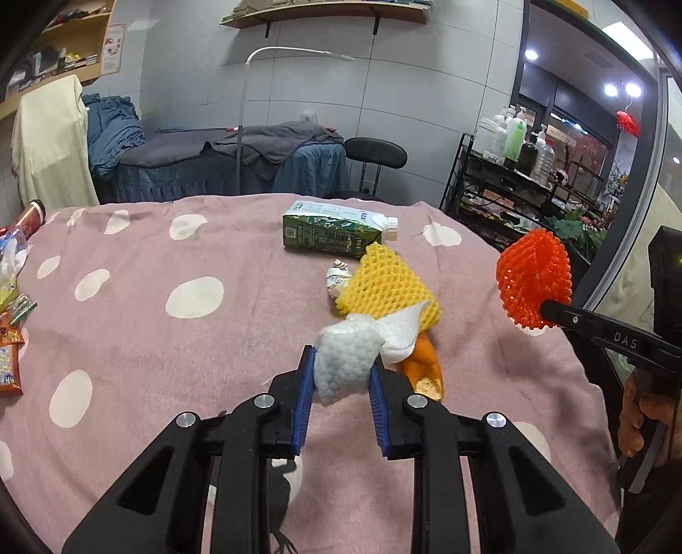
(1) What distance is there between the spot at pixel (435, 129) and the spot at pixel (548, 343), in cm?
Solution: roughly 121.4 cm
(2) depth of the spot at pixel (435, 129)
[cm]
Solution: Roughly 107.5 cm.
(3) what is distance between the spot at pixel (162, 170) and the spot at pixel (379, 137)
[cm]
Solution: roughly 108.1 cm
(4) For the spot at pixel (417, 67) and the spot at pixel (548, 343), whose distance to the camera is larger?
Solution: Probably the spot at pixel (417, 67).
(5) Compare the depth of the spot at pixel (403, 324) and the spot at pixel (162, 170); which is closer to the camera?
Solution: Going with the spot at pixel (403, 324).
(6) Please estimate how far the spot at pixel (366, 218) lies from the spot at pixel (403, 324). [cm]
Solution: About 17.9 cm.
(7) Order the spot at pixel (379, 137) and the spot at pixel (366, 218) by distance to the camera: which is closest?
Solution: The spot at pixel (366, 218) is nearer.
